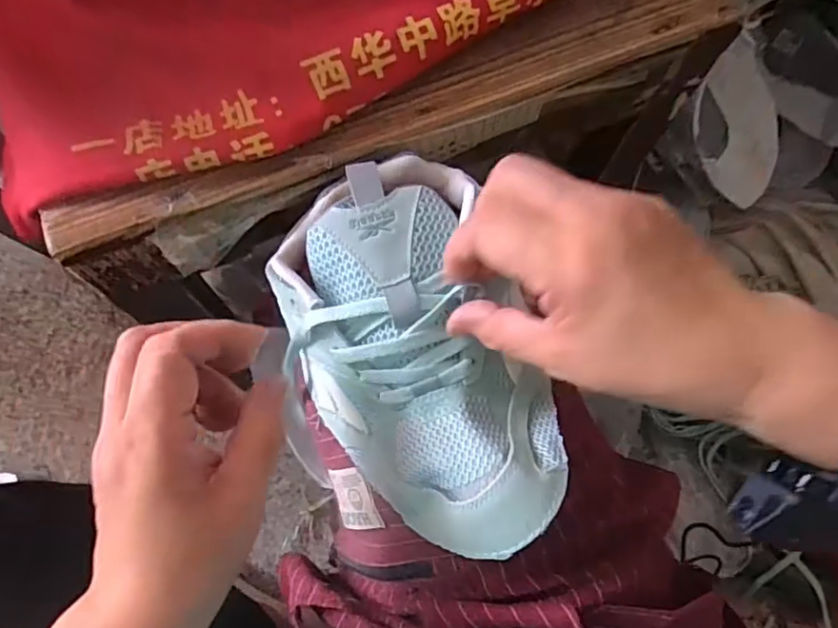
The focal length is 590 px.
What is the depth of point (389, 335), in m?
0.283
